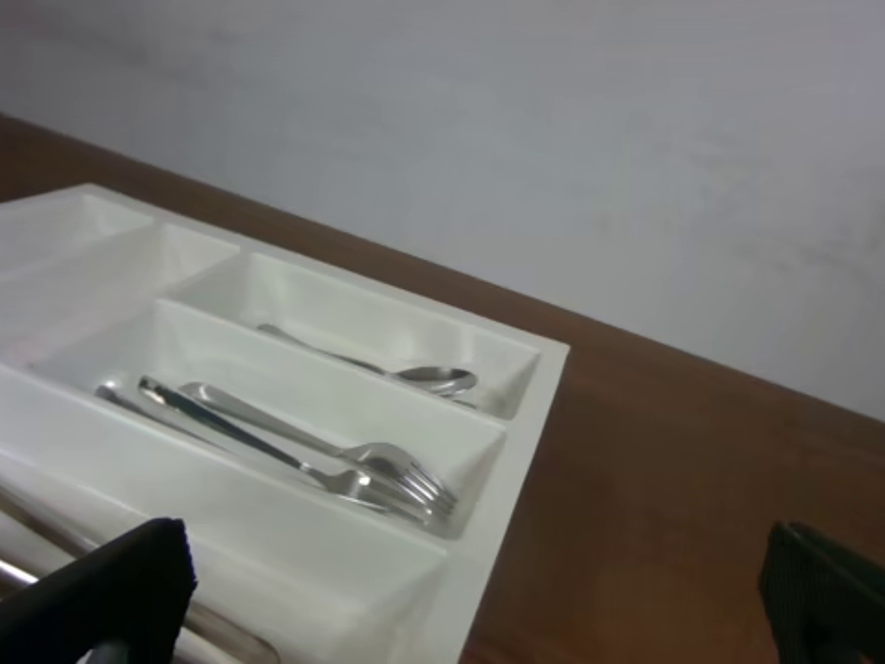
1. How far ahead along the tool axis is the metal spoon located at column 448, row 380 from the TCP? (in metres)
around 0.299 metres
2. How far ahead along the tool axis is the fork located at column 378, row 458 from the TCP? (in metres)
around 0.217 metres
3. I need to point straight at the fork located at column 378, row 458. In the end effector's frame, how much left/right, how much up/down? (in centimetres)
left: 5.5 centimetres and down: 14.4 centimetres
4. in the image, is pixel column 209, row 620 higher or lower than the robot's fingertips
lower
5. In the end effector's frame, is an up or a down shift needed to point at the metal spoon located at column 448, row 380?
down
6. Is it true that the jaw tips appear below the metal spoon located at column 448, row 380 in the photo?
yes
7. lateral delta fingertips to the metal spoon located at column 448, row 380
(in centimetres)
left: 1.7 centimetres
